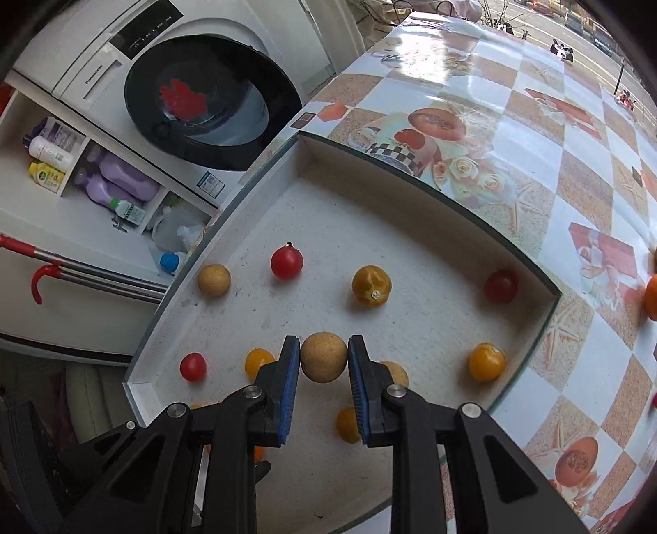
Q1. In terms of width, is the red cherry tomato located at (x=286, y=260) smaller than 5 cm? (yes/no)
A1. yes

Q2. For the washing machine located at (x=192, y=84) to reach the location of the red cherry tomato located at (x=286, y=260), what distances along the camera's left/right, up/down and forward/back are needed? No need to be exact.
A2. right: 25 cm / down: 39 cm / back: 19 cm

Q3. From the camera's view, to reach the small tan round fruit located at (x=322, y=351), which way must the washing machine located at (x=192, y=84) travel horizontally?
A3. right

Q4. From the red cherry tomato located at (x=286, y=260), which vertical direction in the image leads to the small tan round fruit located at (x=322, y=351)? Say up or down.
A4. down

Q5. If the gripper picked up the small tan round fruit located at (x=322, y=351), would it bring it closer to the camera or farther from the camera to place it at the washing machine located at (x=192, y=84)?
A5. farther

